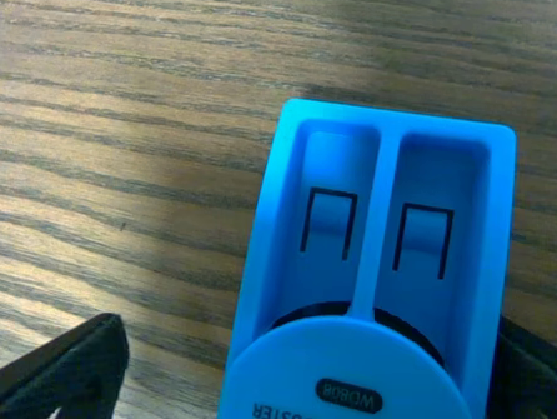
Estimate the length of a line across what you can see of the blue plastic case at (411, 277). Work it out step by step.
Physical size ≈ 5.2 cm
Opposite edges: (247, 256), (502, 290)
Size in the image = √((502 - 247)² + (290 - 256)²) = 257 px
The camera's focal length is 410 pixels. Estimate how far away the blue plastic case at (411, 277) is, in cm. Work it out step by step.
Distance = focal length · physical size / size in the image = 410 · 5.2 / 257 = 8.3 cm
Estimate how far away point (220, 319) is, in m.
0.112
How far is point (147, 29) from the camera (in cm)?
12.6
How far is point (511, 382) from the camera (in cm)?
8.1
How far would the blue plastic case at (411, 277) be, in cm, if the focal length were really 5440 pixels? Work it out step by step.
Distance = focal length · physical size / size in the image = 5440 · 5.2 / 257 = 110.1 cm
